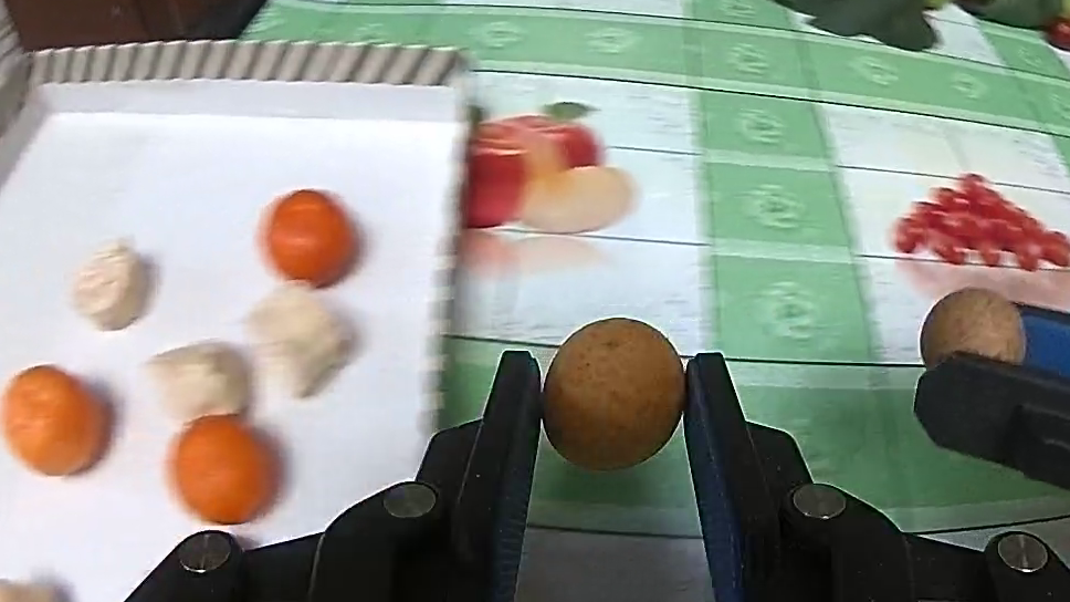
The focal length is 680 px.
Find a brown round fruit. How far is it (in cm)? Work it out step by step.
Position in the image: (614, 391)
Opposite edges: (613, 319), (613, 468)
Span in pixels = 468 - 319 = 149 px
Real span ≈ 2.7 cm
Distance from the camera = focal length × real span / span in pixels = 680 × 2.7 / 149 = 12.3 cm
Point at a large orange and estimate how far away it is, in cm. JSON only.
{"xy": [220, 466], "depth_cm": 14.8}
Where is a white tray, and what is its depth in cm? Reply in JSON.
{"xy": [159, 146], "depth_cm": 24.8}
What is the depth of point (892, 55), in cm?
34.8
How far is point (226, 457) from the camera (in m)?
0.149
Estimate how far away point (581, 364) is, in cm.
11.7
